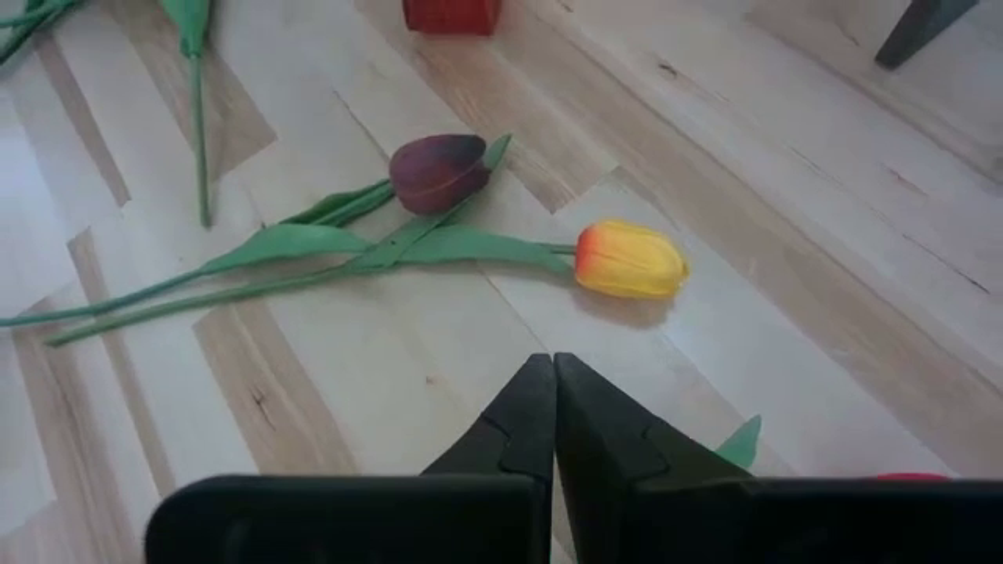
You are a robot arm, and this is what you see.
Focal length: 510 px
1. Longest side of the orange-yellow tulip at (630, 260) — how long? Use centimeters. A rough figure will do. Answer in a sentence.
The maximum extent of the orange-yellow tulip at (630, 260) is roughly 5 centimeters.
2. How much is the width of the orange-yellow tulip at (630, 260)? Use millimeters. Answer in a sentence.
In reality, the orange-yellow tulip at (630, 260) is 29 millimeters wide.
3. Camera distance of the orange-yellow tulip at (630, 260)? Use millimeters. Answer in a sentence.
In this image, the depth of the orange-yellow tulip at (630, 260) is roughly 203 millimeters.
